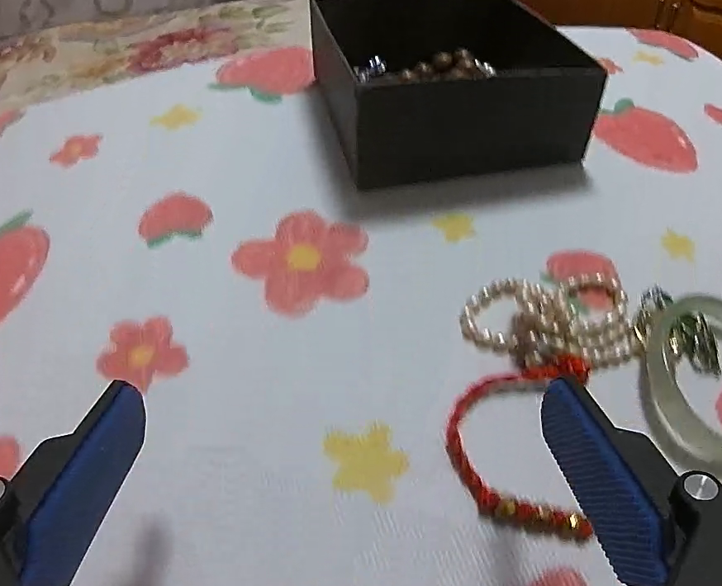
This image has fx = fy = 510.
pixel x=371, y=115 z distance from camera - 8 inches
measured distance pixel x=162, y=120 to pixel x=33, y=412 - 8 inches
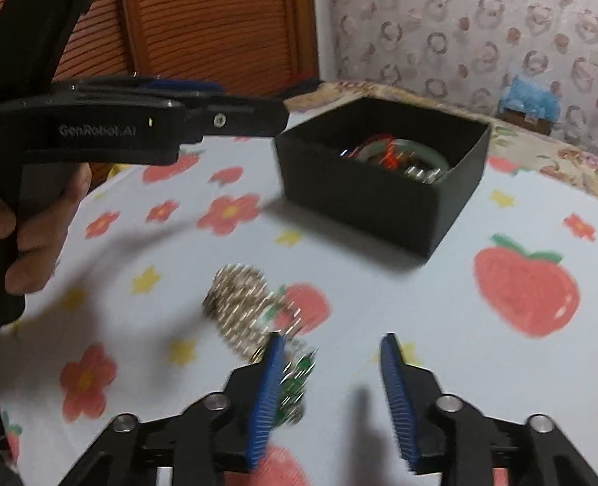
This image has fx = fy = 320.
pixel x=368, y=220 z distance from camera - 8 inches
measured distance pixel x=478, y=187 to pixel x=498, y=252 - 3 inches
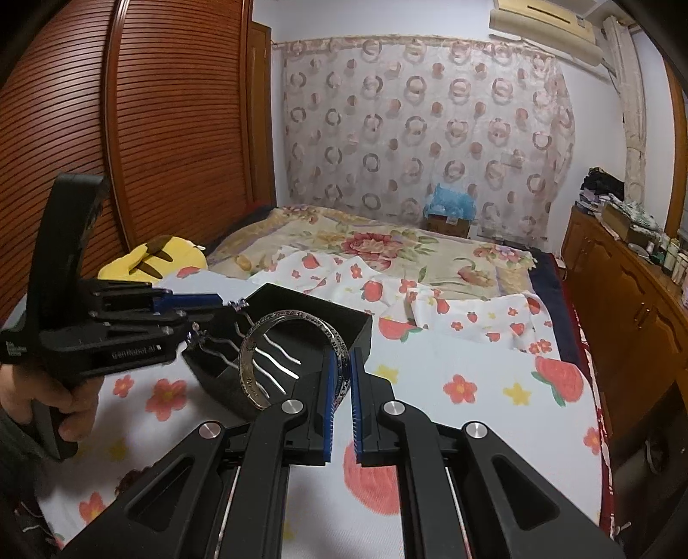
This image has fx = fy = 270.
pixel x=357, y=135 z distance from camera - 69 inches
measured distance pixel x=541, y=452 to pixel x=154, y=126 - 48 inches
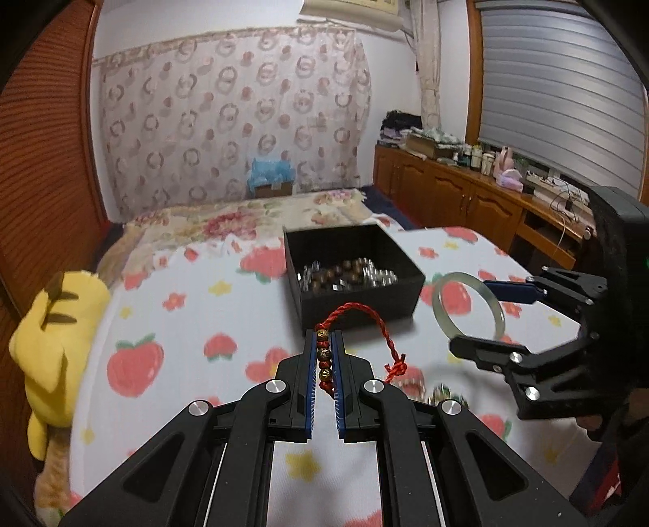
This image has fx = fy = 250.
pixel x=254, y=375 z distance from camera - 8 inches
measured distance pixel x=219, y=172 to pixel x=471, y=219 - 74 inches
